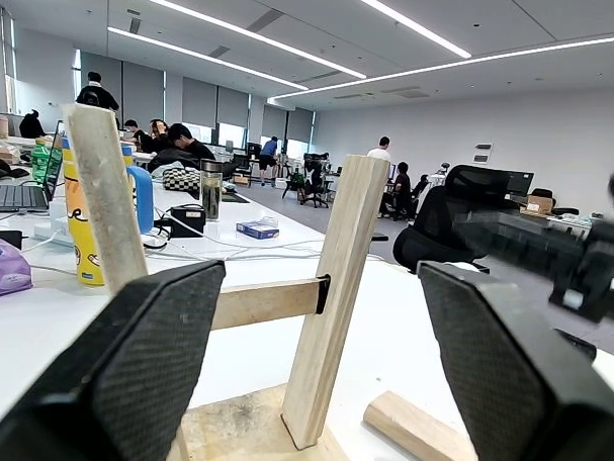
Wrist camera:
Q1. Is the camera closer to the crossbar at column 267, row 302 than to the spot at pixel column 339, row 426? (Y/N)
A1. Y

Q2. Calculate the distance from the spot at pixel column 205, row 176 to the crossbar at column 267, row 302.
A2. They're about 0.831 metres apart.

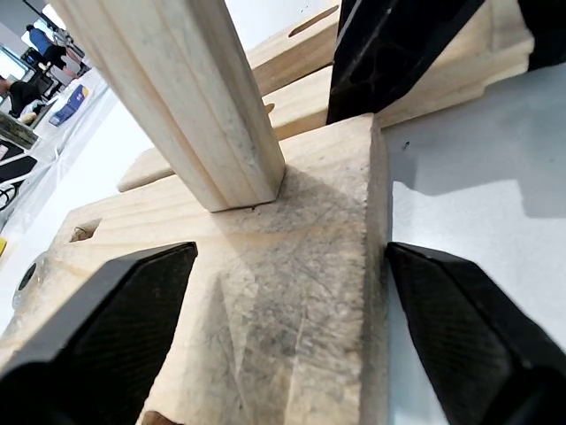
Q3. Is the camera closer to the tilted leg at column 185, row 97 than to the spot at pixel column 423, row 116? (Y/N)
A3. Y

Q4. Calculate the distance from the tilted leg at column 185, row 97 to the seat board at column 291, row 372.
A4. They're about 0.090 metres apart.

